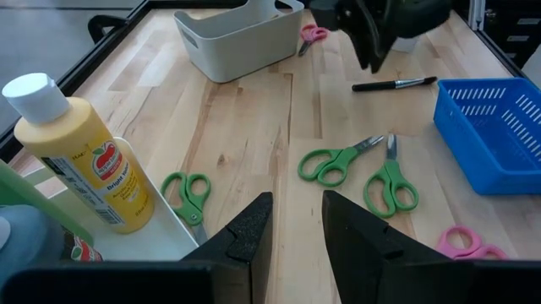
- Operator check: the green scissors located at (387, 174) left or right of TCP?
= right
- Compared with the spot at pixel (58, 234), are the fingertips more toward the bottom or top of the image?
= top
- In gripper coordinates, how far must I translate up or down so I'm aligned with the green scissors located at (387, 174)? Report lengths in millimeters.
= 73 down
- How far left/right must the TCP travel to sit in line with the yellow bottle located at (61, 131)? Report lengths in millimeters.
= 151 to the left
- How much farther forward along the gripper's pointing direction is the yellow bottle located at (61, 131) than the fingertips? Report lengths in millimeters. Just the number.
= 77
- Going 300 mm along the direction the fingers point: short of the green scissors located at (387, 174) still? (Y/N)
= N
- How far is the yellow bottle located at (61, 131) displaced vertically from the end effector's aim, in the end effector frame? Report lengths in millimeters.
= 8 up
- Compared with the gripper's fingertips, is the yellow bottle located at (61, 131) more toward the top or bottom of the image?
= top
